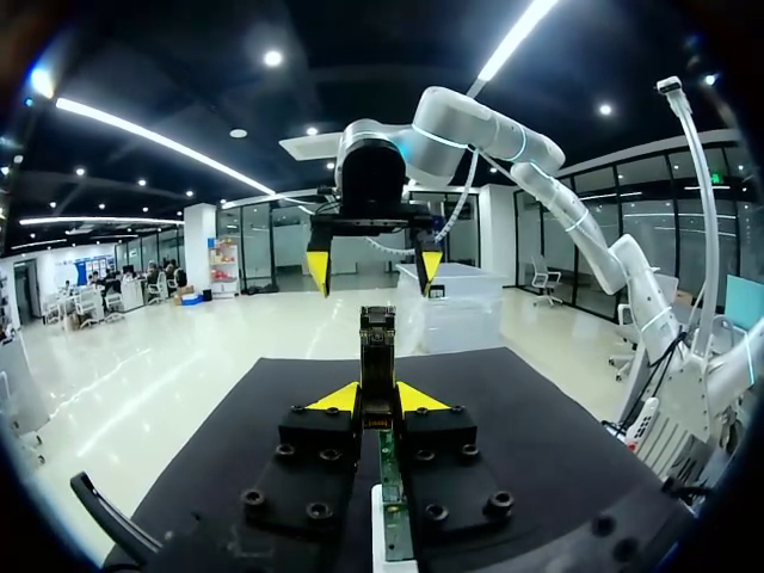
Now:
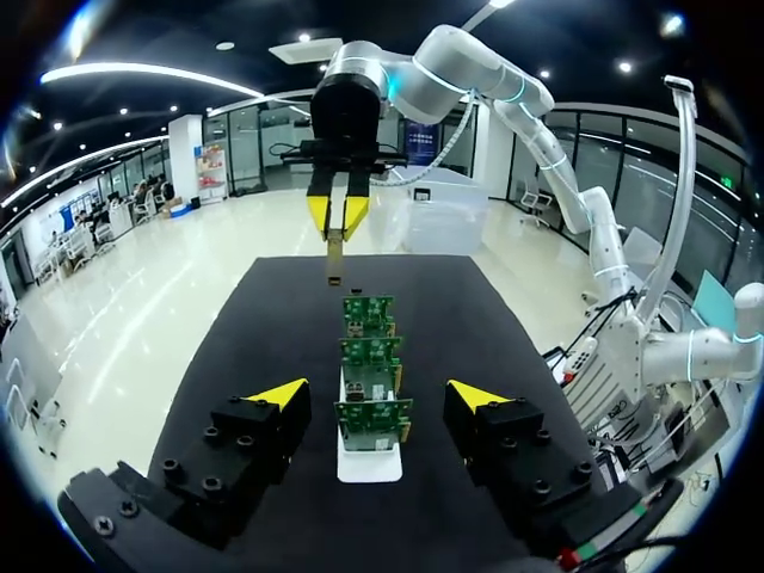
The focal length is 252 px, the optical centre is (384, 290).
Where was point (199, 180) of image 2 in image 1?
[212, 273]
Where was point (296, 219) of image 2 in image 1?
[308, 321]
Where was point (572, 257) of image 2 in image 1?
[588, 327]
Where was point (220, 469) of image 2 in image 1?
on the gripper
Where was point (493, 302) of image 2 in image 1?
[547, 392]
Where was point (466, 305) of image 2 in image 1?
[518, 402]
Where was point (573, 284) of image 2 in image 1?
[597, 354]
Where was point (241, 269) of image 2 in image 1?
[250, 368]
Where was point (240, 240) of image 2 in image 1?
[250, 339]
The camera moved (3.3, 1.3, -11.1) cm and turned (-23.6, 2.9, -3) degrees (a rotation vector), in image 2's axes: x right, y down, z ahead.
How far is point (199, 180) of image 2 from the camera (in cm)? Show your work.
Match in image 1: (212, 273)
Lens distortion: too large to triangulate
Estimated depth ≈ 425.8 cm
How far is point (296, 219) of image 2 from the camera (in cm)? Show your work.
Match in image 1: (308, 321)
Lens distortion: small
Without the rotation = (308, 321) rotated by (23.6, -2.9, 3) degrees = (292, 210)
Parallax in y = 210 - 219 = -9 px, too small to triangulate
Estimated depth ≈ 339.6 cm
